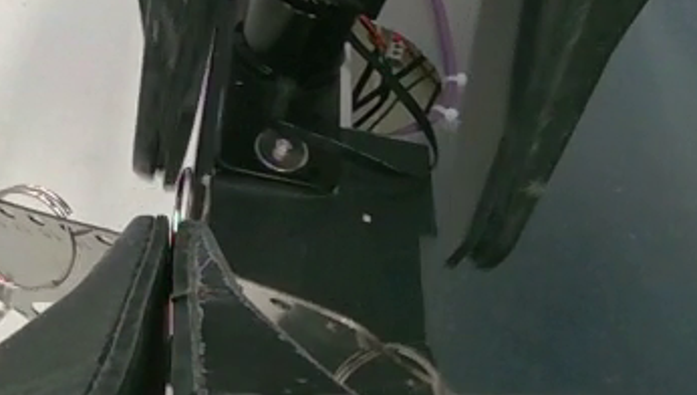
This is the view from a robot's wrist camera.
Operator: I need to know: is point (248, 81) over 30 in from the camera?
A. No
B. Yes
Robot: A
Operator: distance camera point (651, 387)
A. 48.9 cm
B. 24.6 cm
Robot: A
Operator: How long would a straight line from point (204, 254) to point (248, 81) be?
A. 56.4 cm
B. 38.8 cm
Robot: B
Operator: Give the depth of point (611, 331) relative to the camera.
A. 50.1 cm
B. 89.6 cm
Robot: A
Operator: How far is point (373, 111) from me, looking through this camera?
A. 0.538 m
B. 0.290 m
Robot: A
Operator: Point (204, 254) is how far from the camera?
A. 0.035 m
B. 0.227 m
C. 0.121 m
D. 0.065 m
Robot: C
